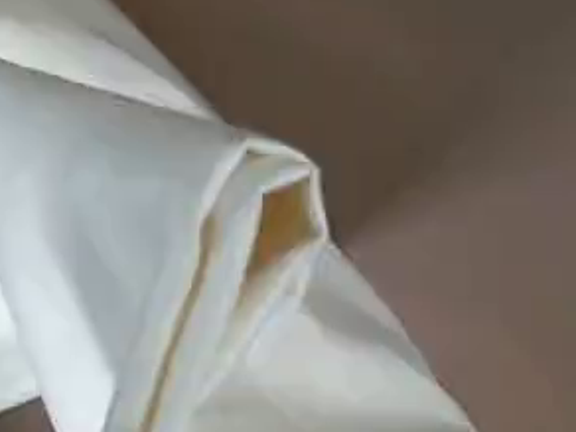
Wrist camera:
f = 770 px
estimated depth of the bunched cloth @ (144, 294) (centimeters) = 11.6
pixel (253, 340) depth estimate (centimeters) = 16.4
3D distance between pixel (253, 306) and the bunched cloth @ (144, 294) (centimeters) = 2.8
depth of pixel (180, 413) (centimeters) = 11.8
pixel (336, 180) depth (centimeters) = 42.2
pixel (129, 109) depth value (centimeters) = 15.1
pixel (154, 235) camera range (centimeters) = 11.6
